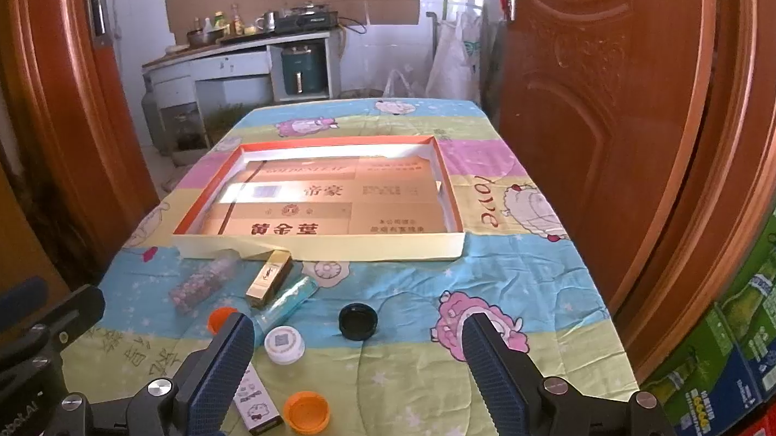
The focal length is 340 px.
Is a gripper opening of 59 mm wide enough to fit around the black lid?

Yes

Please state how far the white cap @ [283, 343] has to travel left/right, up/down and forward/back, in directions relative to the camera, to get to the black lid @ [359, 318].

57 mm to the right; 17 mm up; 18 mm forward

